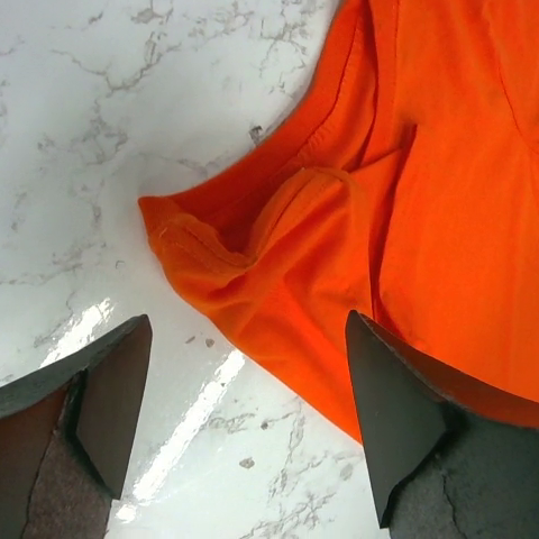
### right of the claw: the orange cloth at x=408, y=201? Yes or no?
yes

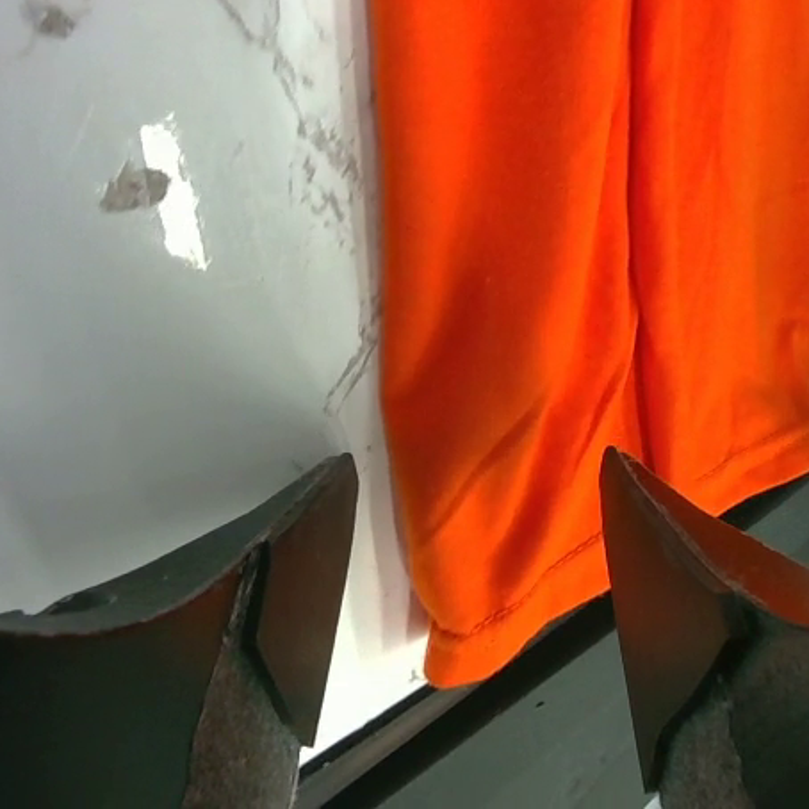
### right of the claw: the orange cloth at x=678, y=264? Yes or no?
yes

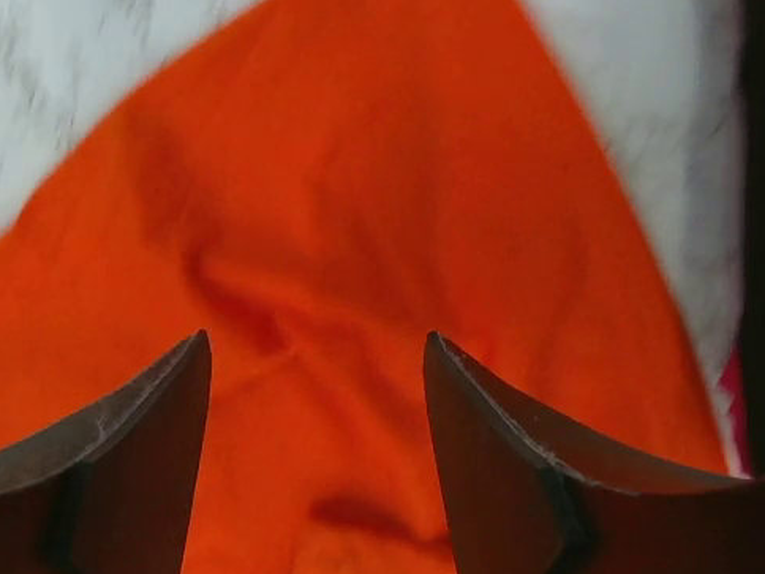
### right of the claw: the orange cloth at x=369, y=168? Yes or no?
yes

